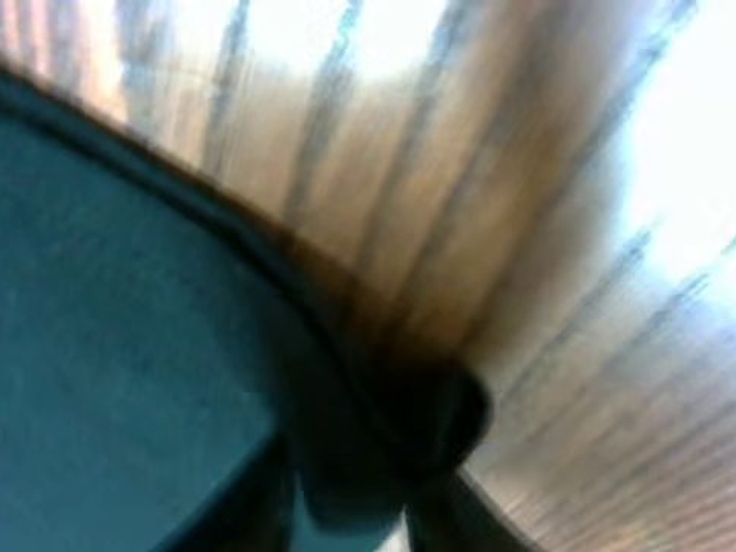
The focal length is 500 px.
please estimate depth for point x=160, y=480 10.9 cm
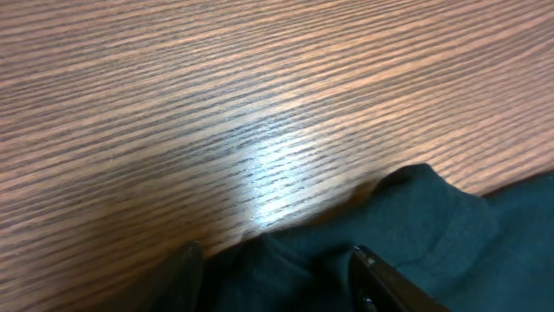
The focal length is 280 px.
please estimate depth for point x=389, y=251 11.5 cm
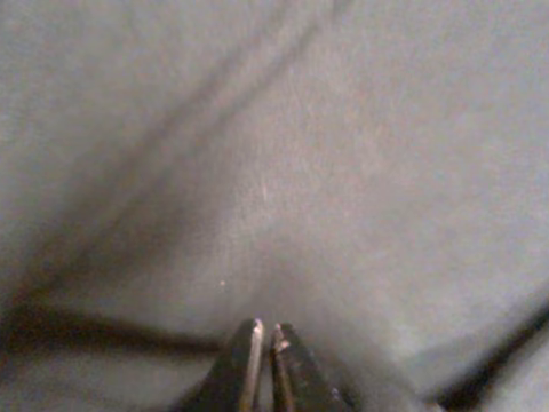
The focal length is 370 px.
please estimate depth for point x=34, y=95 13.3 cm
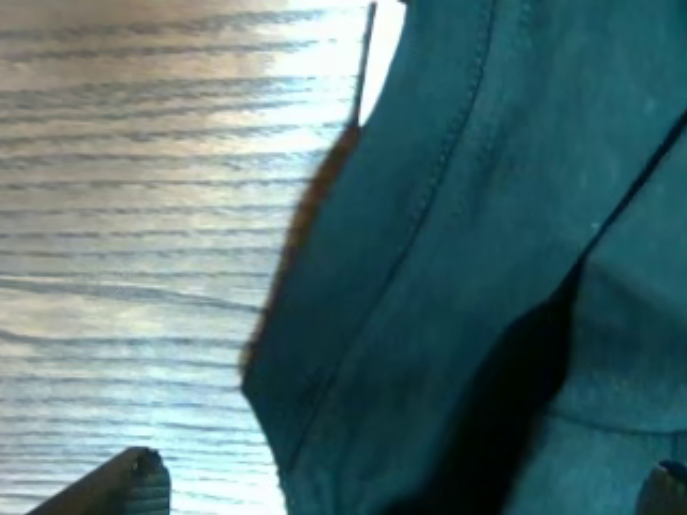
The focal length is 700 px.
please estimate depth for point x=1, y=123 14.5 cm
